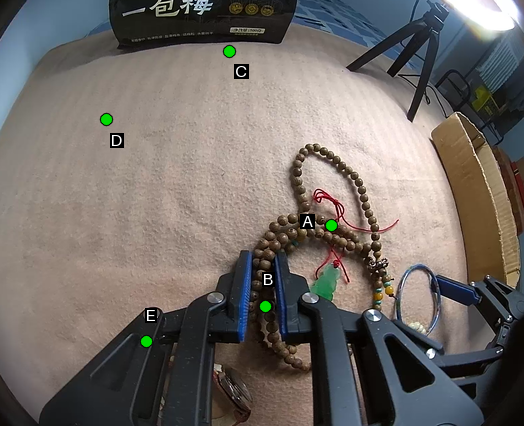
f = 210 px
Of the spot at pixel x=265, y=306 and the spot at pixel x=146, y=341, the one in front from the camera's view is the spot at pixel x=146, y=341.
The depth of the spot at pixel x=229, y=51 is 189 millimetres.
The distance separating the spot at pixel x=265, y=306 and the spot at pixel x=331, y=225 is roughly 67 millimetres.
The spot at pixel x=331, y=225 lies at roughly 132 millimetres from the camera.
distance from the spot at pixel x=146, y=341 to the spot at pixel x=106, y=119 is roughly 178 millimetres
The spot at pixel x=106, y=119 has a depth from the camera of 130 millimetres.
